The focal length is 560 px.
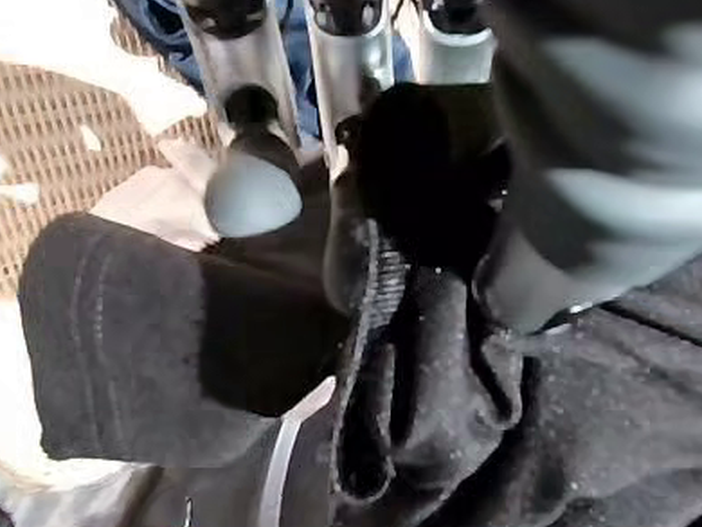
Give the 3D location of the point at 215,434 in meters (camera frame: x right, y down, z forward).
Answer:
(-0.034, 0.043, 0.139)

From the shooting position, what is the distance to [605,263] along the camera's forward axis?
2.65 inches

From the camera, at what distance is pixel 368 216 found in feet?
0.329

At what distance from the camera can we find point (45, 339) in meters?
0.132

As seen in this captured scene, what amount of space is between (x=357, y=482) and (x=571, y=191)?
0.060 metres

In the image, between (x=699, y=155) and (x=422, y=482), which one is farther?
(x=422, y=482)

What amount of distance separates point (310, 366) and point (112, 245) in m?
0.054

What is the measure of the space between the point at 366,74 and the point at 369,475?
8.8cm

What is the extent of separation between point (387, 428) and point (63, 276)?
8.5cm

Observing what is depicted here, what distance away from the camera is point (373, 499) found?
0.098 metres

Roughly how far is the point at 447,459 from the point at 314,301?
0.056m

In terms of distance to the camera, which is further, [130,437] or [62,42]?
[62,42]

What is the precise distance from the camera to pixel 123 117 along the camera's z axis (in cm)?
43.3

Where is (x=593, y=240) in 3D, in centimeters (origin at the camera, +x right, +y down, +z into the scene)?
(2.8, -0.3, 6.5)

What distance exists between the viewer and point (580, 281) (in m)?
0.072

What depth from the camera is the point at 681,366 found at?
0.287 ft

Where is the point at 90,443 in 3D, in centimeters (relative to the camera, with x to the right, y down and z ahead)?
(-6.3, 4.4, 13.7)

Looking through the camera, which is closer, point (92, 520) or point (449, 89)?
point (449, 89)

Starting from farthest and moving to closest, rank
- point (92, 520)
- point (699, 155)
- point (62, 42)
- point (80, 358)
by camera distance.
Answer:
1. point (92, 520)
2. point (62, 42)
3. point (80, 358)
4. point (699, 155)

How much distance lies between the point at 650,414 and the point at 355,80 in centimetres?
9.2

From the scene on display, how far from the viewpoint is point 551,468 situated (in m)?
0.090

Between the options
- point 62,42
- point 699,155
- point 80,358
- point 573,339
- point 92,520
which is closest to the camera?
point 699,155

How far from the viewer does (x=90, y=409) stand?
0.135 m
